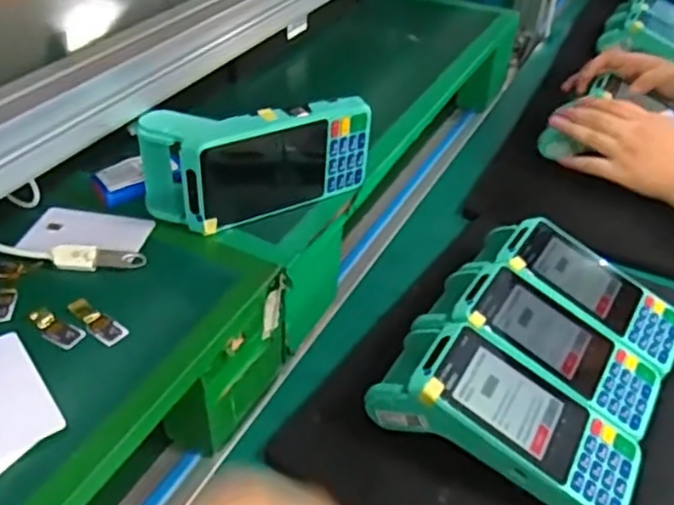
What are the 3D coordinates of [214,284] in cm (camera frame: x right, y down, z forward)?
(-8.2, 2.1, 43.4)

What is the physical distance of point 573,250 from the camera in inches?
21.80

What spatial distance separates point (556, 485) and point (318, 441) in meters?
0.152

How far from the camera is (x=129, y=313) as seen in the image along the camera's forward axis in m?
0.407

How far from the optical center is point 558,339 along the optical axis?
1.594 feet

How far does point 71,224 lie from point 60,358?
5.40 inches

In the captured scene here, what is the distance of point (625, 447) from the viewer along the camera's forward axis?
0.438 m

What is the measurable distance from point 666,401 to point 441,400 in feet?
0.603

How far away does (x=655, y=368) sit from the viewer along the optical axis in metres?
0.495

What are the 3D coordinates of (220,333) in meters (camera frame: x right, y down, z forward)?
(-0.073, 0.051, 0.406)

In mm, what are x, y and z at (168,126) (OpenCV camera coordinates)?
(-116, -87, 444)

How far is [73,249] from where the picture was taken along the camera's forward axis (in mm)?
433

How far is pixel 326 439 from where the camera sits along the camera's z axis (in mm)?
450

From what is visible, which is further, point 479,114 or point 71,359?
point 479,114

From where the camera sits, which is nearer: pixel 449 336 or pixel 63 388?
pixel 63 388

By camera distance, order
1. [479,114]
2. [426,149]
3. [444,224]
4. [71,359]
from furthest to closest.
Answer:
[479,114] → [426,149] → [444,224] → [71,359]

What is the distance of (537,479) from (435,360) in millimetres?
94

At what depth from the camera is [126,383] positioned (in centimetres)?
36.7

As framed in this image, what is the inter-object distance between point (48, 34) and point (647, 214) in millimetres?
683

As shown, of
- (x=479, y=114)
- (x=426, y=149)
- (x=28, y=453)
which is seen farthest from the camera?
(x=479, y=114)

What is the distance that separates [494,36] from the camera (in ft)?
2.576

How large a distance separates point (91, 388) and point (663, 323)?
1.408 ft

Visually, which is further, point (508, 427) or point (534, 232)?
point (534, 232)
